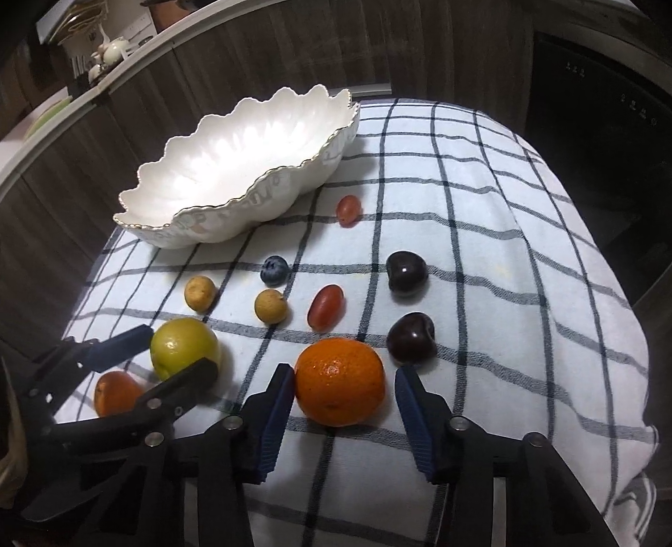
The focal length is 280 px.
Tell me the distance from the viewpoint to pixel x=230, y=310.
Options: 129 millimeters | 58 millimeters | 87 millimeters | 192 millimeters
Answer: 192 millimeters
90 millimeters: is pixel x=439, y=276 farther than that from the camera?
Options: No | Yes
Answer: Yes
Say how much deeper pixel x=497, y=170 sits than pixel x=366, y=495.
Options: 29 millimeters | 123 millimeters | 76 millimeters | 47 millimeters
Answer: 123 millimeters
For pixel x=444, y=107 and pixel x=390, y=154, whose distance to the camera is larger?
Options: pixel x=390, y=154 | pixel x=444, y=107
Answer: pixel x=444, y=107
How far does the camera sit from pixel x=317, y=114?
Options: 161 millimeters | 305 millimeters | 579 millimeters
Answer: 305 millimeters
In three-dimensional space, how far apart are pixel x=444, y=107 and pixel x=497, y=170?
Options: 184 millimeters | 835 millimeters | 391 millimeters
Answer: 184 millimeters
